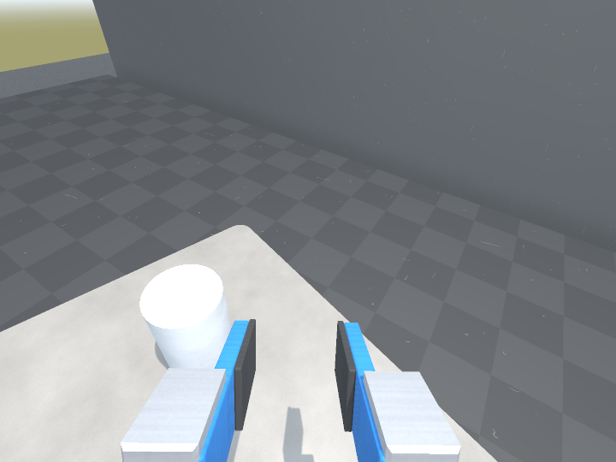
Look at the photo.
### Compute the norm of the vector from the cylinder at [187, 316] to the spot at [218, 180]. (Unit: metres) Digits only.
0.305

### How far do you reckon the spot at [63, 327] is from the spot at [133, 327]? (Unit: metres) Digits only.
0.059

### Would you say the cylinder at [187, 316] is behind the spot at [133, 327], depth-wise, from the camera's view?
Nope

### What's the camera's distance to the spot at [366, 144]? (Unit: metres) Digits only.
0.535

